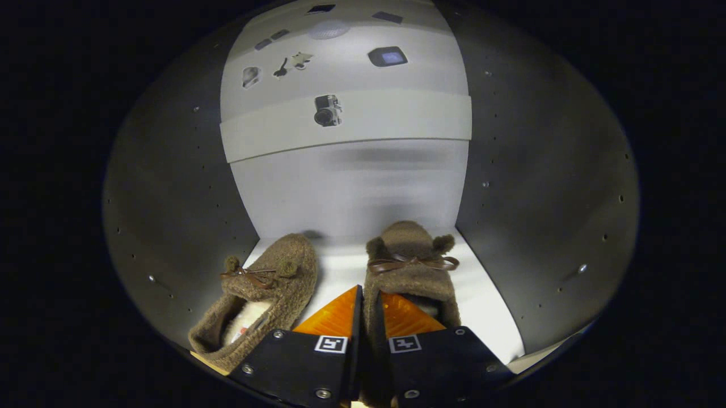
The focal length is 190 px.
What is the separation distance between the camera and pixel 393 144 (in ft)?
0.668

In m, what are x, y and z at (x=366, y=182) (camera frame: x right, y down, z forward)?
(-0.004, -0.042, 0.230)

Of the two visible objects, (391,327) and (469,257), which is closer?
(391,327)

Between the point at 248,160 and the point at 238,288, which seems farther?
the point at 248,160

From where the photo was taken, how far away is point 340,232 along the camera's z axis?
0.276 m

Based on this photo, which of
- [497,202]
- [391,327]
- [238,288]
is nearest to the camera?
[391,327]

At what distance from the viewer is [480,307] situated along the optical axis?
144mm

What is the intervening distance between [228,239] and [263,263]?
10.4 centimetres

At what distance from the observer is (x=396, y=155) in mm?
211

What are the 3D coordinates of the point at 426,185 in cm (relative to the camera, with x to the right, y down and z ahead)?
(7.4, -3.9, 23.2)

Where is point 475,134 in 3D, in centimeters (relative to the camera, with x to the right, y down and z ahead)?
(12.7, -10.6, 17.9)

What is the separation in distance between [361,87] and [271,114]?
4.50 inches

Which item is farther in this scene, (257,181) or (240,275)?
(257,181)

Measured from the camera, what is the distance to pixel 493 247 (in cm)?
17.1

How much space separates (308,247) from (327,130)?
158mm

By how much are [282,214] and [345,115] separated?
0.181 meters

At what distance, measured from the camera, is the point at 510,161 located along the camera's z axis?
131 millimetres

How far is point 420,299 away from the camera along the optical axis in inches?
4.44

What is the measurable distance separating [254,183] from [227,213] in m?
0.064

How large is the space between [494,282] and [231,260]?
0.285m

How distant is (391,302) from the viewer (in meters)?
0.110

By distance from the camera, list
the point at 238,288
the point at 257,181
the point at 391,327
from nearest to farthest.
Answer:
1. the point at 391,327
2. the point at 238,288
3. the point at 257,181

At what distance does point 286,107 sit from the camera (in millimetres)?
174
